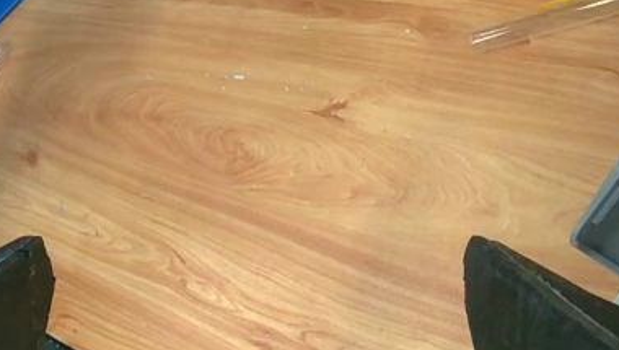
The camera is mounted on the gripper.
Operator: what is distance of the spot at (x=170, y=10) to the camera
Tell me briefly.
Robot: Close to 49.5 centimetres.
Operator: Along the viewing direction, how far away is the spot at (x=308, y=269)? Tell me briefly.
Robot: Looks like 40.4 centimetres.
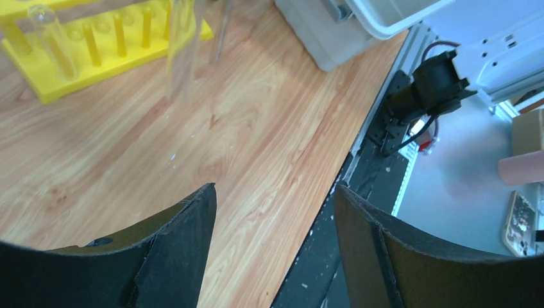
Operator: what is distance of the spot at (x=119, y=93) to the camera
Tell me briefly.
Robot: Close to 34.5 centimetres.
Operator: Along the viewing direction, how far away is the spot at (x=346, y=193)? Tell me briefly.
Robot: Looks like 12.9 centimetres.
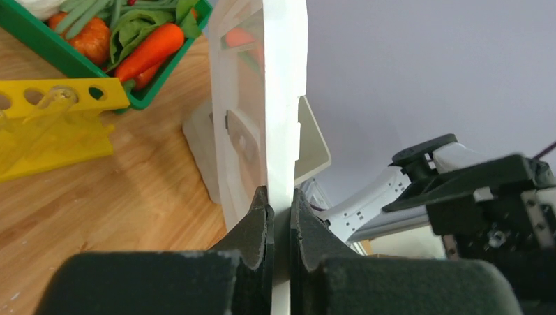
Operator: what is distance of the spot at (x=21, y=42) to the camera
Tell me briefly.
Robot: Close to 40.6 centimetres.
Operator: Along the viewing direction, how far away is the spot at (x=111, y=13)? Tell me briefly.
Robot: Looks like 45.7 centimetres.
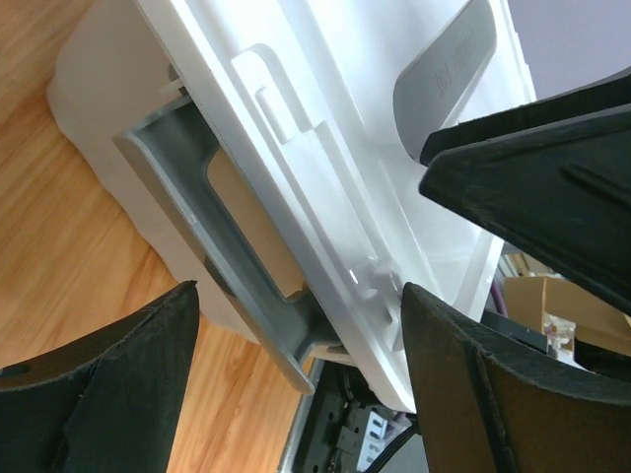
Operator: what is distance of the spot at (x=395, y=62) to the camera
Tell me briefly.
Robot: Close to 16.0 centimetres.
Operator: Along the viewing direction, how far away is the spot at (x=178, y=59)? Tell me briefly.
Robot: Looks like 10.1 centimetres.
